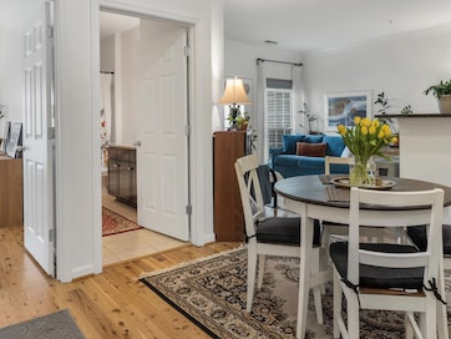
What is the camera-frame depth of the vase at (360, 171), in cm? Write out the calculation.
Edge pixels: (353, 156), (353, 186)
Physical span across the view: about 18.1 cm
Span in the image = 186 - 156 = 30 px
Focal length: about 360 px
Depth = focal length * physical span / span in the image = 360 * 18.1 / 30 = 217.2 cm
